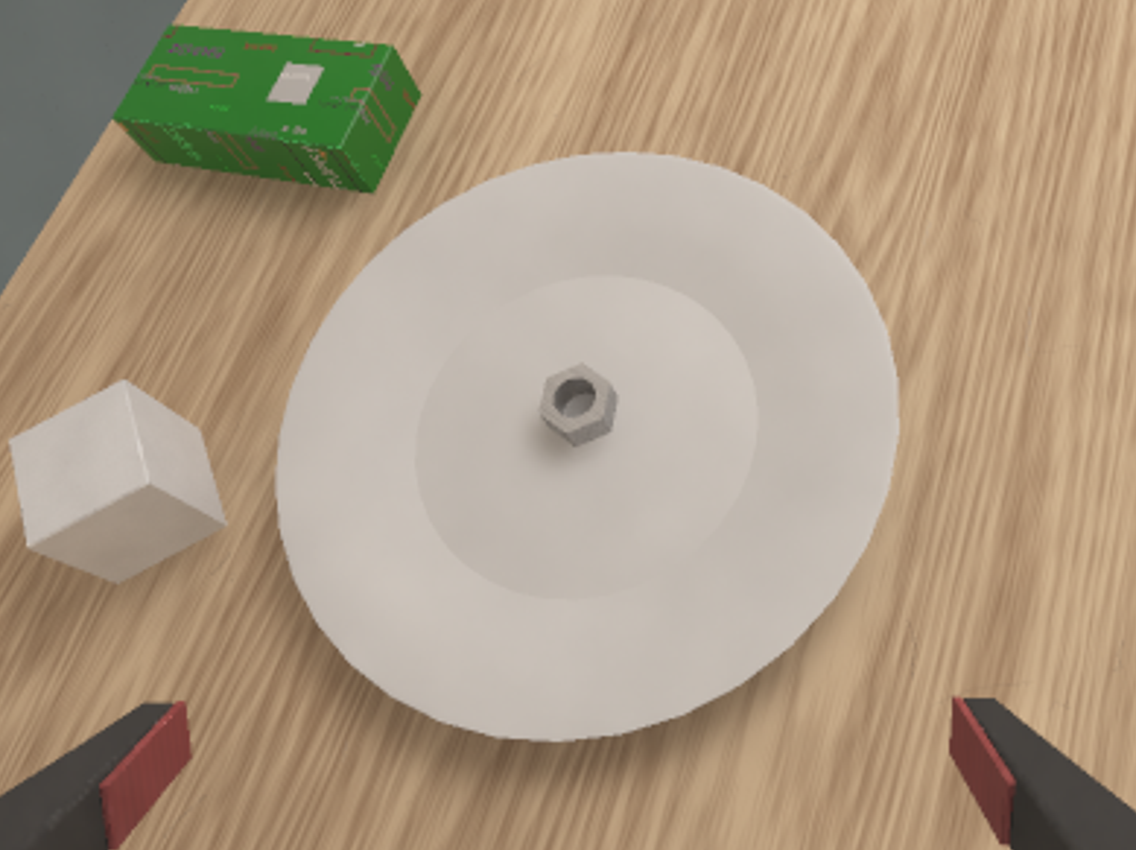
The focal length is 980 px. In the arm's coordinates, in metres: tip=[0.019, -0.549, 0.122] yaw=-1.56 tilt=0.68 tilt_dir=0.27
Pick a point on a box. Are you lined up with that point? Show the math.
Box: pixel (273, 106)
Going straight down, the gripper lands at: (740, 812)
Gap right in the image ≈ -0.196 m
Gap up in the image ≈ 0.300 m
Image right, in the arm's axes = (cos(yaw), sin(yaw)) = (cos(-1.56), sin(-1.56)) = (0.011, -1.000)
Image up, in the arm's axes = (-sin(yaw), cos(yaw)) = (1.000, 0.011)
Move = gap right * image right + gap up * image up = -0.196 * (0.011, -1.000) + 0.300 * (1.000, 0.011) = (0.298, 0.199) m
New position = tip + move = (0.019, -0.549) + (0.298, 0.199) = (0.317, -0.350) m
Distance to move = sqrt(0.298^2 + 0.199^2) = 0.358 m
Lined up (within 0.02 m)? 0.358 >= 0.02, so no
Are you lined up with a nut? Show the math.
Nut: pixel (565, 392)
Going straight down, the gripper lands at: (740, 812)
Gap right in the image ≈ -0.060 m
Gap up in the image ≈ 0.153 m
Image right, in the arm's axes = (cos(yaw), sin(yaw)) = (cos(-1.56), sin(-1.56)) = (0.011, -1.000)
Image up, in the arm's axes = (-sin(yaw), cos(yaw)) = (1.000, 0.011)
Move = gap right * image right + gap up * image up = -0.060 * (0.011, -1.000) + 0.153 * (1.000, 0.011) = (0.152, 0.062) m
New position = tip + move = (0.019, -0.549) + (0.152, 0.062) = (0.171, -0.487) m
Distance to move = sqrt(0.152^2 + 0.062^2) = 0.164 m
Lined up (within 0.02 m)? 0.164 >= 0.02, so no
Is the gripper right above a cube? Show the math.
Cube: pixel (115, 483)
Going straight down, the gripper lands at: (740, 812)
Gap right in the image ≈ -0.218 m
Gap up in the image ≈ 0.112 m
Image right, in the arm's axes = (cos(yaw), sin(yaw)) = (cos(-1.56), sin(-1.56)) = (0.011, -1.000)
Image up, in the arm's axes = (-sin(yaw), cos(yaw)) = (1.000, 0.011)
Move = gap right * image right + gap up * image up = -0.218 * (0.011, -1.000) + 0.112 * (1.000, 0.011) = (0.110, 0.219) m
New position = tip + move = (0.019, -0.549) + (0.110, 0.219) = (0.129, -0.330) m
Distance to move = sqrt(0.110^2 + 0.219^2) = 0.245 m
Lined up (within 0.02 m)? 0.245 >= 0.02, so no
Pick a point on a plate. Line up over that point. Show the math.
Plate: pixel (614, 527)
Going straight down, the gripper lands at: (740, 812)
Gap right in the image ≈ -0.042 m
Gap up in the image ≈ 0.098 m
Image right, in the arm's axes = (cos(yaw), sin(yaw)) = (cos(-1.56), sin(-1.56)) = (0.011, -1.000)
Image up, in the arm's axes = (-sin(yaw), cos(yaw)) = (1.000, 0.011)
Move = gap right * image right + gap up * image up = -0.042 * (0.011, -1.000) + 0.098 * (1.000, 0.011) = (0.098, 0.043) m
New position = tip + move = (0.019, -0.549) + (0.098, 0.043) = (0.117, -0.506) m
Distance to move = sqrt(0.098^2 + 0.043^2) = 0.107 m
Already lined up (within 0.02 m)? 0.107 >= 0.02, so no
